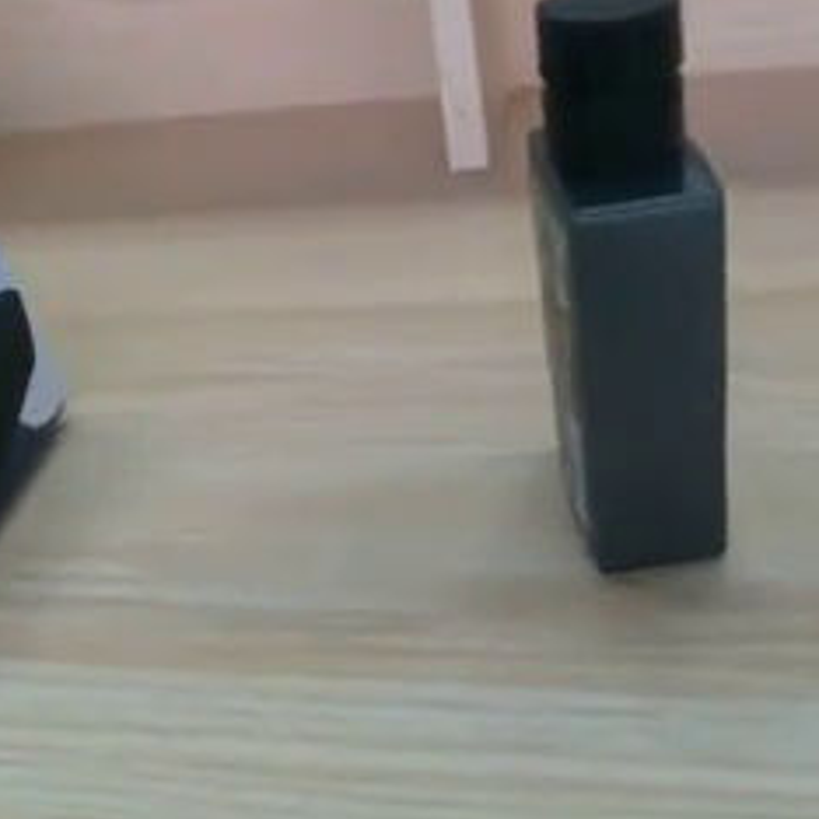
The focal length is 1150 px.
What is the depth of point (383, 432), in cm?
35.2
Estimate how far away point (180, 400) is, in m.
0.389
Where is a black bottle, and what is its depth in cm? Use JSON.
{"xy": [617, 162], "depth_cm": 24.2}
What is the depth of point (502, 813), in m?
0.237
